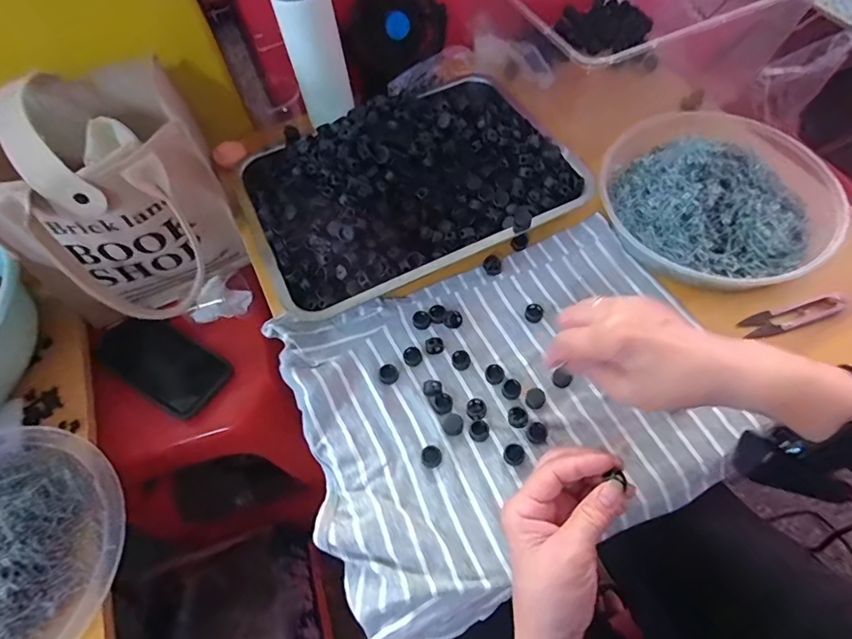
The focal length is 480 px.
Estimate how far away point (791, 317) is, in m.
0.44
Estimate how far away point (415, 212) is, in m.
0.47
